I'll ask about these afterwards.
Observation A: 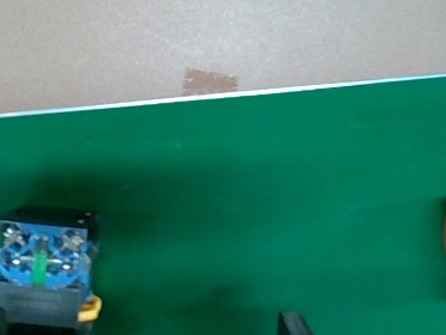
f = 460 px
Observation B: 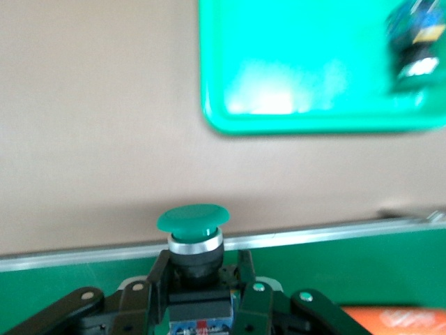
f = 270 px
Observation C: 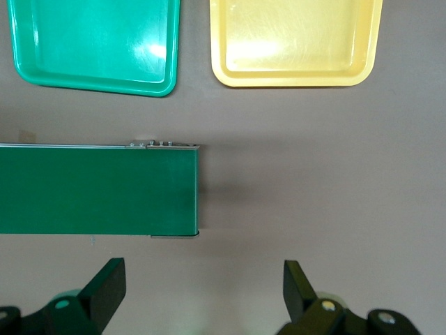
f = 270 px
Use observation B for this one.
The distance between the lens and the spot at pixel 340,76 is 279 millimetres.
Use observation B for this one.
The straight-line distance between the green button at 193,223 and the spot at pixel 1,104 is 272 millimetres.
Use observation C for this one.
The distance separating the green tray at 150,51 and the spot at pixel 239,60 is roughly 149 millimetres.
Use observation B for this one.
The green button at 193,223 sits 138 millimetres from the camera.
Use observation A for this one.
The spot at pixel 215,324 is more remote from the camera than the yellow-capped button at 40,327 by 38 millimetres.
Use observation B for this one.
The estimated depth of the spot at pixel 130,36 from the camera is 276 millimetres.
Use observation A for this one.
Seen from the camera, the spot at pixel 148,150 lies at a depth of 183 millimetres.
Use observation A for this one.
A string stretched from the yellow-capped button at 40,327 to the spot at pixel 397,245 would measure 144 millimetres.
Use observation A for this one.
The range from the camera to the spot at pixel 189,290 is 194 millimetres.
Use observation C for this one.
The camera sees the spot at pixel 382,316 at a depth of 96 millimetres.
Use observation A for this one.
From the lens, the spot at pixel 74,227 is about 163 millimetres away.
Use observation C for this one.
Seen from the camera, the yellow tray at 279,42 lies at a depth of 447 millimetres.
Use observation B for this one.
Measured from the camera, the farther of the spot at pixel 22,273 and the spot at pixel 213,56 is the spot at pixel 213,56.
